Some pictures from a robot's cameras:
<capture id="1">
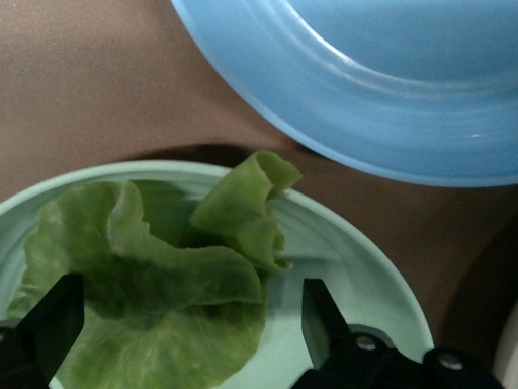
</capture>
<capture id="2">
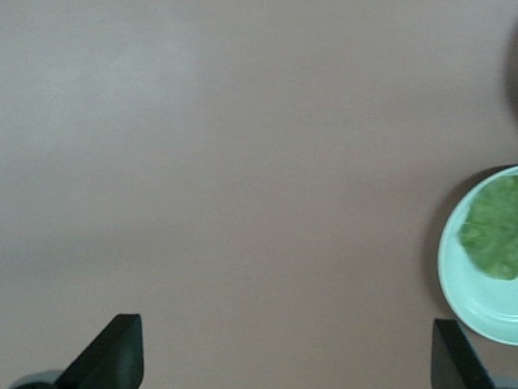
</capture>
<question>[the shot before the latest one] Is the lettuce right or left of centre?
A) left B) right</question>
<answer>A</answer>
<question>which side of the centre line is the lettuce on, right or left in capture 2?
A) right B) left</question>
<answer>A</answer>
